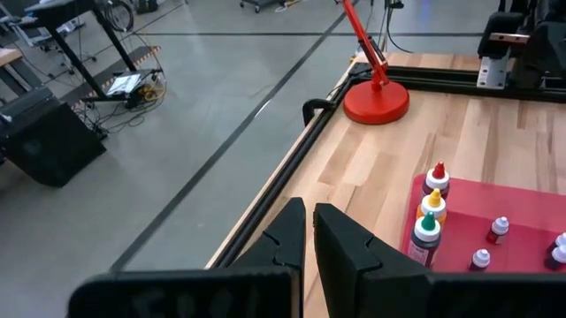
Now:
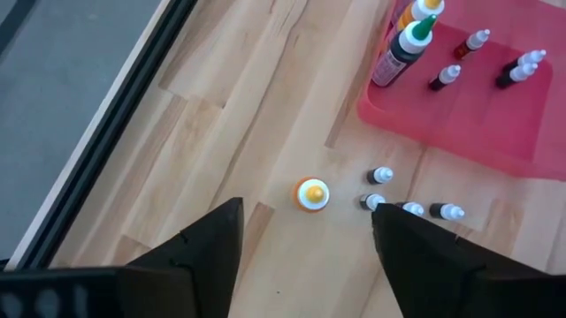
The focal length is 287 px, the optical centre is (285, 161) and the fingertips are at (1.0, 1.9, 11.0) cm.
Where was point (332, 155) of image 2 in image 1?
out of view
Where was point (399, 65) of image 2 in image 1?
[423, 252]
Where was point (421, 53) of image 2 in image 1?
[438, 241]
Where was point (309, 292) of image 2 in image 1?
out of view
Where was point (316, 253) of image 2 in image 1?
out of view
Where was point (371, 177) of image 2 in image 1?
out of view
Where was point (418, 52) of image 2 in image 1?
[434, 240]
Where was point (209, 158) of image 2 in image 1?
out of view
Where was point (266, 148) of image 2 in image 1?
out of view
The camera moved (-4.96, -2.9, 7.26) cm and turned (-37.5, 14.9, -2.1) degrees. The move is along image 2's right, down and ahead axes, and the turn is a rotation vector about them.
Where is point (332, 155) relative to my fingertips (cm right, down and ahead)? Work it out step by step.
Same point in image 1: out of view, so can't triangulate
Depth by eye ~ 35.2 cm
Right of the camera = (x - centre x) * depth / focal length = (332 - 285) * 35.2 / 287 = 5.8 cm
Down from the camera = (y - centre y) * depth / focal length = (155 - 161) * 35.2 / 287 = -0.7 cm
Offset = (right, down, depth) - fingertips = (5.8, -0.7, 35.2) - (1.0, 1.9, 11.0) = (4.8, -2.6, 24.2) cm
Between the fingers? no
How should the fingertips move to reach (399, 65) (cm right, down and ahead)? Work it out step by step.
Same point in image 1: (423, 252)
Lens distortion: small
Corrected for the turn = (423, 252) rotated by (37.5, -14.9, 2.1) degrees = (339, 60)
Parallax in x = 339 - 399 = -60 px
Pixels from centre = 339 - 285 = 54 px
Depth = (focal length * move right - pixels from centre * move ahead) / parallax = (287 * (-4.96) - 54 * 7.26) / (-60) = (-1423.52 - 392.04) / (-60) = -1815.56 / (-60) = 30.3 cm
Right of the camera = (x - centre x) * depth / focal length = (399 - 285) * 30.3 / 287 = 12.0 cm
Down from the camera = (y - centre y) * depth / focal length = (65 - 161) * 30.3 / 287 = -10.1 cm
Offset = (right, down, depth) - fingertips = (12.0, -10.1, 30.3) - (1.0, 1.9, 11.0) = (11.0, -12.0, 19.3) cm
Between the fingers? no
